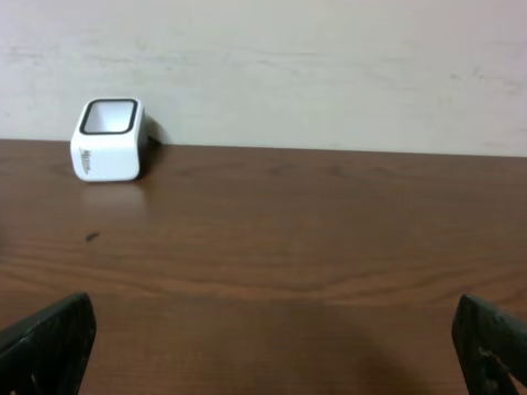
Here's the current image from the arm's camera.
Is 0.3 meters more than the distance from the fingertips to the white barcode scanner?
No
